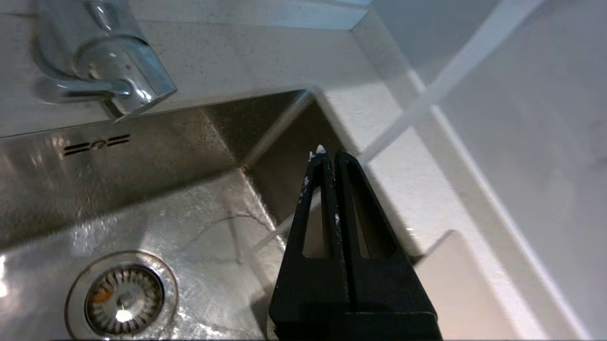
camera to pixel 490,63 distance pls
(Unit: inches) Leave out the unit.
16.8
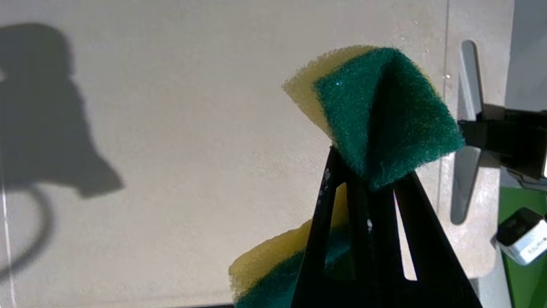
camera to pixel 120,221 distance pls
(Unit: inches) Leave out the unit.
12.2
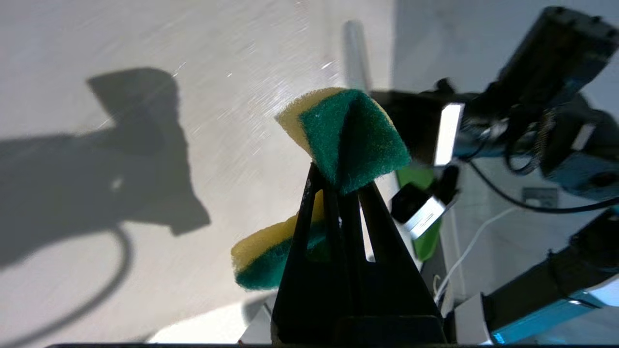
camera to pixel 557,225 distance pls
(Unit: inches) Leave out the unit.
37.1
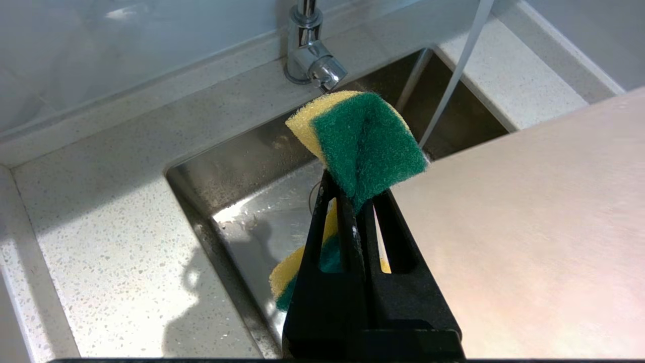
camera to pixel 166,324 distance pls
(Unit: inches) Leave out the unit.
13.5
